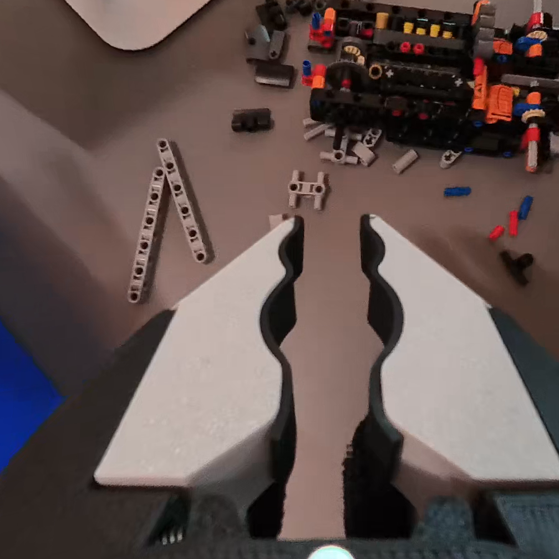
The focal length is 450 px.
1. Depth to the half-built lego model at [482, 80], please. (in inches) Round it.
It's roughly 10in from the lens.
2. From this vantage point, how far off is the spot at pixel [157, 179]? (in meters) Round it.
Roughly 0.30m.
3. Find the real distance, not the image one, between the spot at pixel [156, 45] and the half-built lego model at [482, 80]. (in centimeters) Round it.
Estimated: 22cm.
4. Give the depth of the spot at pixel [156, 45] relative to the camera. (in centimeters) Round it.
It's roughly 32cm from the lens.
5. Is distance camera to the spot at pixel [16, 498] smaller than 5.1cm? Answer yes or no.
no
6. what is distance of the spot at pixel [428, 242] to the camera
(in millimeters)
267mm, roughly.
